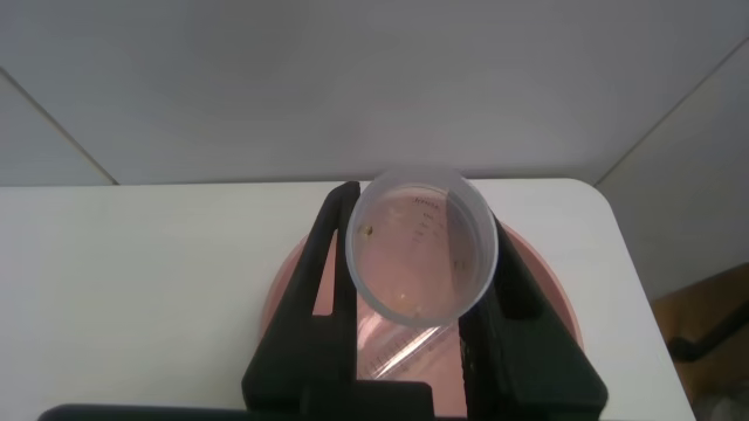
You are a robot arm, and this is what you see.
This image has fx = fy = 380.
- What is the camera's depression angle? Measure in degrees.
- 60 deg
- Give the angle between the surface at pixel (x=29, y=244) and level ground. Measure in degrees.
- 0 deg
